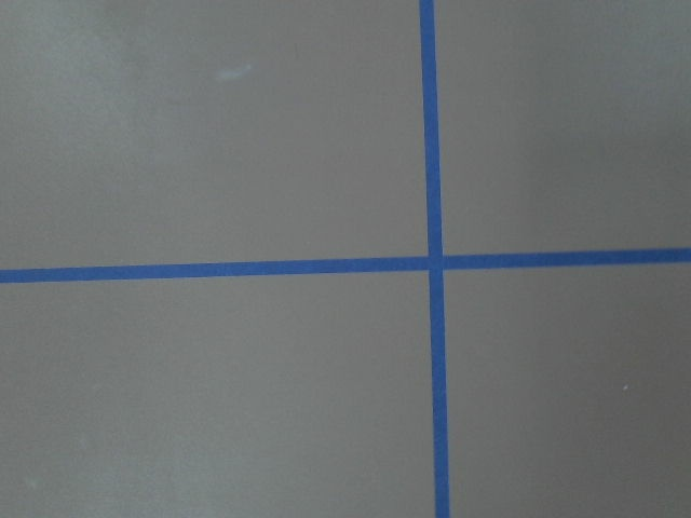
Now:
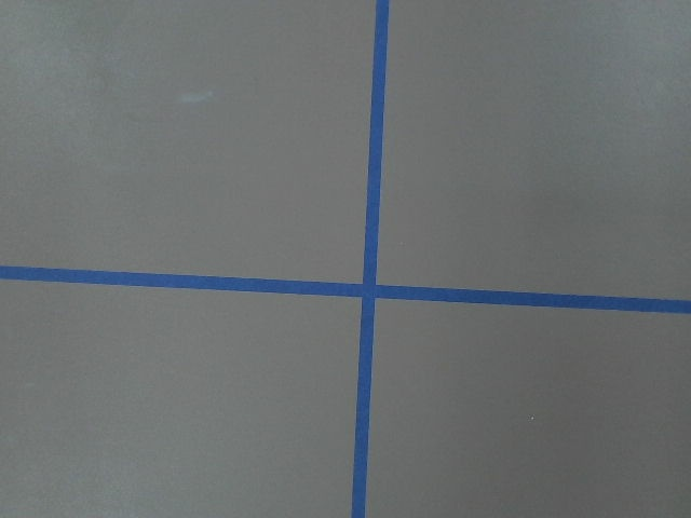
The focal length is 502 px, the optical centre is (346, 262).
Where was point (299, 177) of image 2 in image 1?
[351, 148]
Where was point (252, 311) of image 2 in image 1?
[313, 294]
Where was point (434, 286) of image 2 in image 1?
[507, 252]
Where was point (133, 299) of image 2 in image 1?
[190, 291]
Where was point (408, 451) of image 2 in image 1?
[492, 430]
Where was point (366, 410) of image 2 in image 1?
[443, 389]
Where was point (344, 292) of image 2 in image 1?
[410, 267]
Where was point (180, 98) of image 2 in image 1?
[218, 76]
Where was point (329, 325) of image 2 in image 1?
[396, 302]
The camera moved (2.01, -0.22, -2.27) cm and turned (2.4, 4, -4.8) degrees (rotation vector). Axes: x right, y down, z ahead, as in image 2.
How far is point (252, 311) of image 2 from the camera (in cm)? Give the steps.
In image 1: (313, 294)
Lens distortion: small
With the camera's turn undone = (313, 294) rotated by (-2.4, -4, 4.8) degrees = (274, 311)
Shift in x = 274 - 252 = 22 px
Pixels from centre = 274 - 346 = -72 px
Depth = (focal length * move right - pixels from centre * move ahead) / shift = (502 * 2.01 - (-72) * (-2.27)) / 22 = (1009.02 - 163.44) / 22 = 845.58 / 22 = 38.4 cm
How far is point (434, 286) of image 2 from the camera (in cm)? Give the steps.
In image 1: (507, 252)
Lens distortion: small
With the camera's turn undone = (507, 252) rotated by (-2.4, -4, 4.8) degrees = (469, 285)
Shift in x = 469 - 434 = 35 px
Pixels from centre = 469 - 346 = 123 px
Depth = (focal length * move right - pixels from centre * move ahead) / shift = (502 * 2.01 - 123 * (-2.27)) / 35 = (1009.02 - (-279.21)) / 35 = 1288.23 / 35 = 36.8 cm
